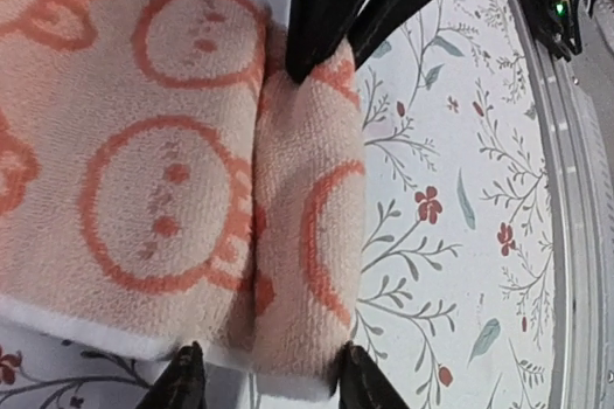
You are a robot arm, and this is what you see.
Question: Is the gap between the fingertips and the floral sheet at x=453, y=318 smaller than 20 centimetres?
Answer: yes

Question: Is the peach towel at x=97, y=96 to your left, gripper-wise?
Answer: yes

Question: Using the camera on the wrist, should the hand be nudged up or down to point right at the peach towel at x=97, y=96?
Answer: up

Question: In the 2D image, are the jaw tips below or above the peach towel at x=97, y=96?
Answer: below

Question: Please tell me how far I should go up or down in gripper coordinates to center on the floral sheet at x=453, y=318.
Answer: 4.3 centimetres down

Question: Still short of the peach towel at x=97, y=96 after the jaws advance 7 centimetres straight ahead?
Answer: no

